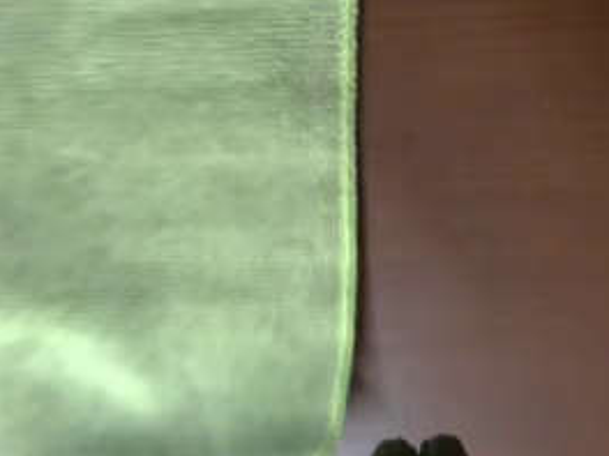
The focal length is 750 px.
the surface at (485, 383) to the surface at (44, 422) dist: 13.3cm.
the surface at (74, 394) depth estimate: 23.6cm.
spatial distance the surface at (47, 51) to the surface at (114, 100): 2.3cm.
